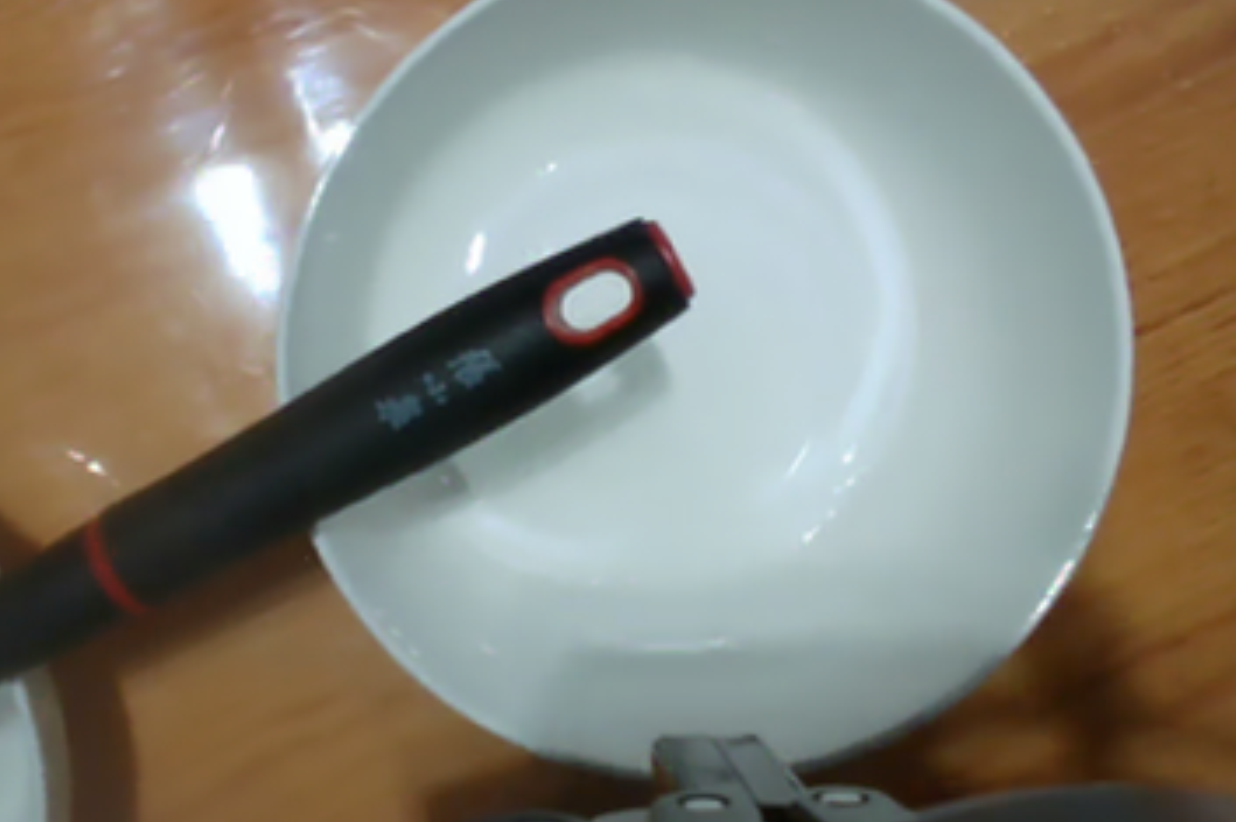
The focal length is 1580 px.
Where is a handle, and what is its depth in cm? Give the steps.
Pixel: (547, 327)
Opposite edges: (125, 500), (176, 592)
Size in the image = sqrt((176 - 125)**2 + (592 - 500)**2) = 105 px
Physical size ~ 2.1 cm
Depth = focal length * physical size / size in the image = 1580 * 2.1 / 105 = 31.6 cm
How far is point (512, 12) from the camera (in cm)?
34.7
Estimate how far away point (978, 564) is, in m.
0.360
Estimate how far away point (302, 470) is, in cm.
31.0
